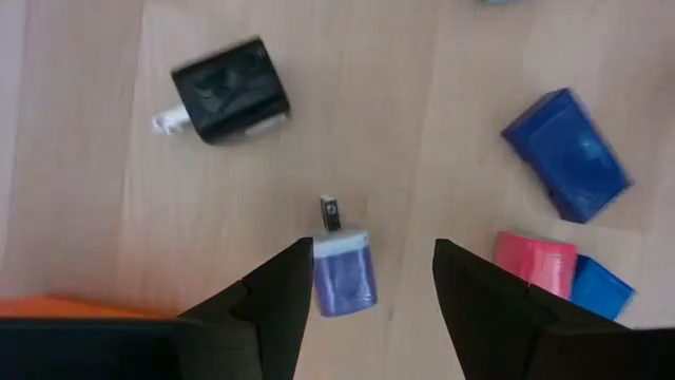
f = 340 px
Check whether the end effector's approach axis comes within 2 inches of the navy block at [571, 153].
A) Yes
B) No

B) No

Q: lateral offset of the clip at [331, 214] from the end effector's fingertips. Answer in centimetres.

Left: 1.5 centimetres.

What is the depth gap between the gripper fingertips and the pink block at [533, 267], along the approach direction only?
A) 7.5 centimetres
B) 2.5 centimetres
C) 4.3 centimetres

C) 4.3 centimetres

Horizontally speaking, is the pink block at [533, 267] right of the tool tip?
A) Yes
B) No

A) Yes

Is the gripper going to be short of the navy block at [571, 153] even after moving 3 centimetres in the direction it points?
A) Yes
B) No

A) Yes

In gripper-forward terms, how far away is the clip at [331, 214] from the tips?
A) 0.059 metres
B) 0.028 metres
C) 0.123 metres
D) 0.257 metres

A) 0.059 metres

